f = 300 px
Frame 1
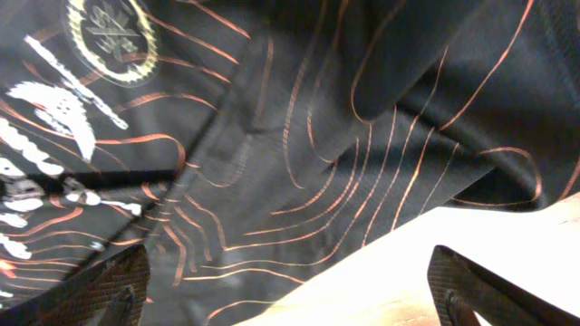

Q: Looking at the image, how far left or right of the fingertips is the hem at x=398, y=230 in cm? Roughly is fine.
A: right 6
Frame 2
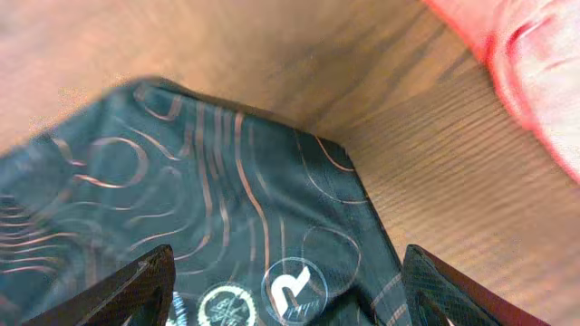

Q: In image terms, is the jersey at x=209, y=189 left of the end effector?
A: Yes
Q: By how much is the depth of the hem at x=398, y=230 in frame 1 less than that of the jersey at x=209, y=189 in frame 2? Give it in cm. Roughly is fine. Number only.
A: 7
